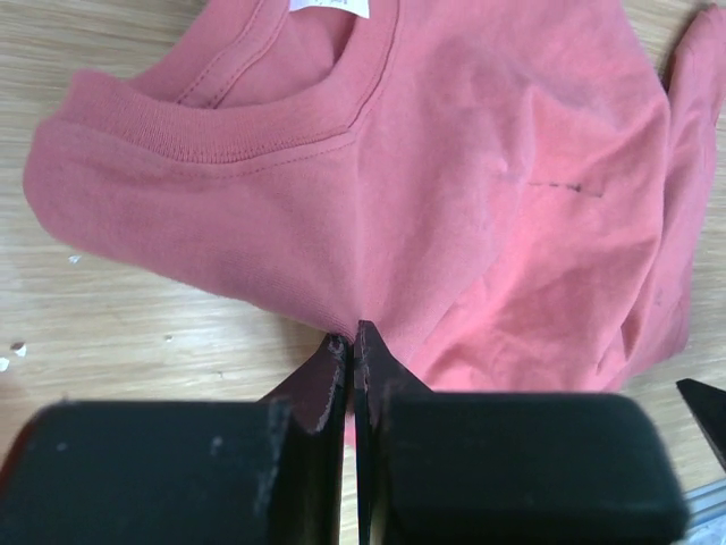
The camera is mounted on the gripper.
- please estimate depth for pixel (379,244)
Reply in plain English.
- The depth is 23.6 centimeters.
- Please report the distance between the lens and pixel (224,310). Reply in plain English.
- Its depth is about 24.3 centimeters.
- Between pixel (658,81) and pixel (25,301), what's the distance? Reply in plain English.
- Around 38.5 centimeters, point to point.
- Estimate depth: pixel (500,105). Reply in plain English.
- Roughly 24.6 centimeters from the viewpoint.
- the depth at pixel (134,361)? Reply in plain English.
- Its depth is about 23.2 centimeters.
